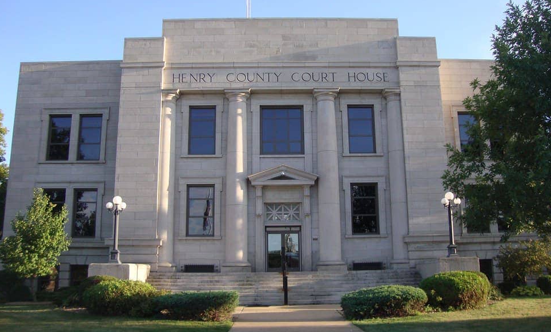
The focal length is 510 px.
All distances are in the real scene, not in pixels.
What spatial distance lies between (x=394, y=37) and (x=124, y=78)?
15067 mm

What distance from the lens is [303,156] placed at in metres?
27.5

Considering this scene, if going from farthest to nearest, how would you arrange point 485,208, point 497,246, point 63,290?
point 497,246 → point 63,290 → point 485,208

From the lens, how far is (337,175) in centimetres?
2683

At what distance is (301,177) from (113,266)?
10285 millimetres

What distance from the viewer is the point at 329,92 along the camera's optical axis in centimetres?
2755

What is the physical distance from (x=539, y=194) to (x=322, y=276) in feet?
41.8

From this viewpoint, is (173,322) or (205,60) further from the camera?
(205,60)

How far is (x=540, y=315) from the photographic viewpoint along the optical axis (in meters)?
16.1

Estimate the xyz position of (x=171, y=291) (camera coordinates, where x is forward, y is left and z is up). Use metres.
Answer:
(22.60, 4.59, -5.53)

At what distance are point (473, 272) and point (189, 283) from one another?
40.1 feet

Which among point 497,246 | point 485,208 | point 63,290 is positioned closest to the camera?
point 485,208

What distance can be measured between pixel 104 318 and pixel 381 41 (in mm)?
20463

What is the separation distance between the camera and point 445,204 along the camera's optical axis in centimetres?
2204

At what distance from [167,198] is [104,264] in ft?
18.6

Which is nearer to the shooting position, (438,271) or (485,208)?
(485,208)

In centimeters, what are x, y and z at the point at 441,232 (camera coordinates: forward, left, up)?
(2583, -844, -336)

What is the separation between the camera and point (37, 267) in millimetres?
23203

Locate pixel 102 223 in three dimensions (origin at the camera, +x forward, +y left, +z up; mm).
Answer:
(27594, 9324, -3077)

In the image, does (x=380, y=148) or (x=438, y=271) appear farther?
(x=380, y=148)

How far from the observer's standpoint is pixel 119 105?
90.5ft

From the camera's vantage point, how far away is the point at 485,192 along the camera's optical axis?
48.1 ft

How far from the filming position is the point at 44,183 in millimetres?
28281
